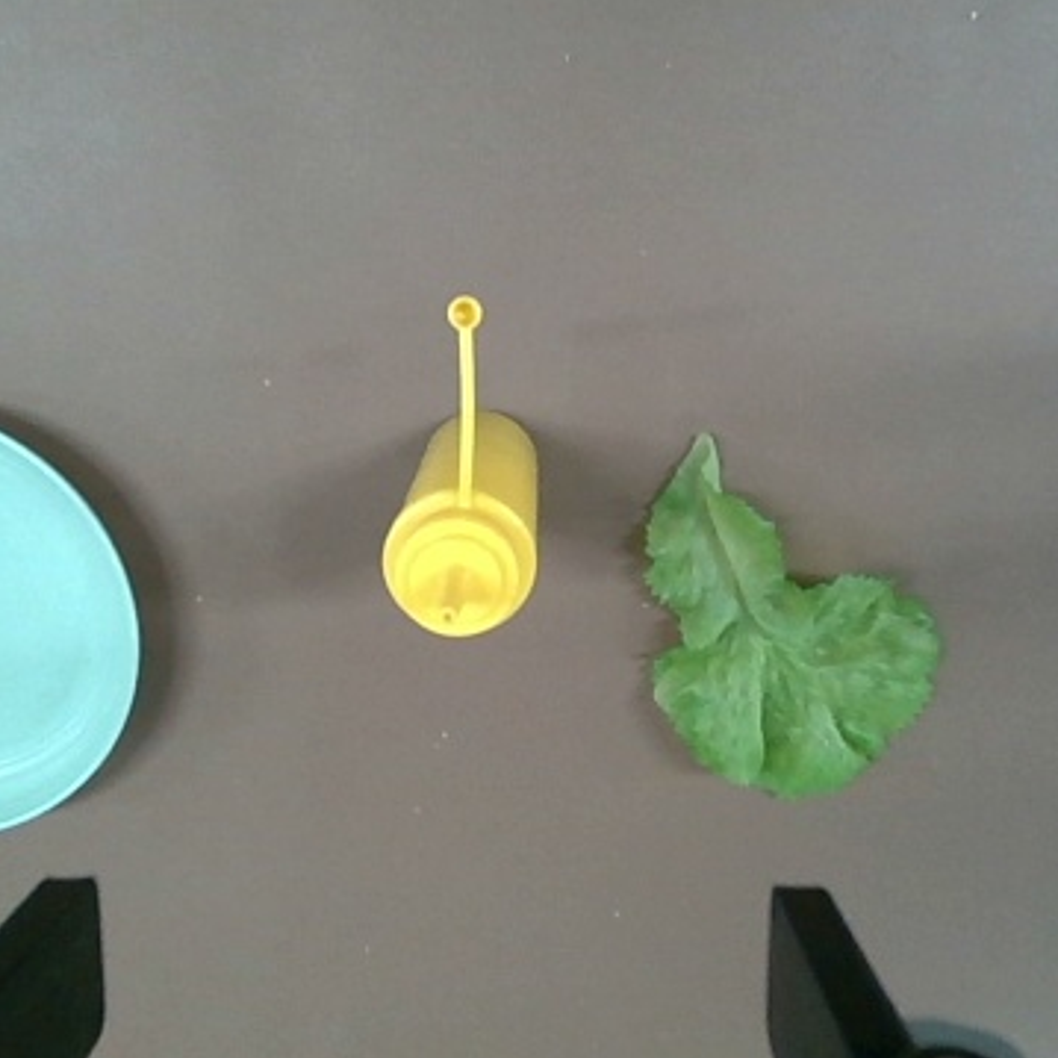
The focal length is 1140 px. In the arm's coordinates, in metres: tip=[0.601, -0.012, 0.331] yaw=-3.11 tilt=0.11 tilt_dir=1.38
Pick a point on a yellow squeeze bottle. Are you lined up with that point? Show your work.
Yellow squeeze bottle: at (464, 537)
Spot straight below the gripper: (490, 566)
Error right in the image ≈ -0.008 m
Error up in the image ≈ 0.008 m
Image right, in the arm's axes = (cos(yaw), sin(yaw)) = (cos(-3.11), sin(-3.11)) = (-1.000, -0.032)
Image up, in the arm's axes = (-sin(yaw), cos(yaw)) = (0.032, -1.000)
Move = error right × image right + error up × image up = -0.008 × (-1.000, -0.032) + 0.008 × (0.032, -1.000) = (0.008, -0.008) m
New position = tip + move = (0.601, -0.012) + (0.008, -0.008) = (0.609, -0.020) m
Length of the move = √(0.008² + (-0.008)²) = 0.011 m
Lined up (within 0.02 m)? 0.011 < 0.02, so yes
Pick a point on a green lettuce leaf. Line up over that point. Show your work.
Green lettuce leaf: at (791, 682)
Spot straight below the gripper: (490, 566)
Error right in the image ≈ 0.124 m
Error up in the image ≈ -0.095 m
Image right, in the arm's axes = (cos(yaw), sin(yaw)) = (cos(-3.11), sin(-3.11)) = (-1.000, -0.032)
Image up, in the arm's axes = (-sin(yaw), cos(yaw)) = (0.032, -1.000)
Move = error right × image right + error up × image up = 0.124 × (-1.000, -0.032) + (-0.095) × (0.032, -1.000) = (-0.127, 0.091) m
New position = tip + move = (0.601, -0.012) + (-0.127, 0.091) = (0.474, 0.079) m
Length of the move = √((-0.127)² + 0.091²) = 0.156 m
Lined up to begin with (within 0.02 m)? 0.156 ≥ 0.02, so no
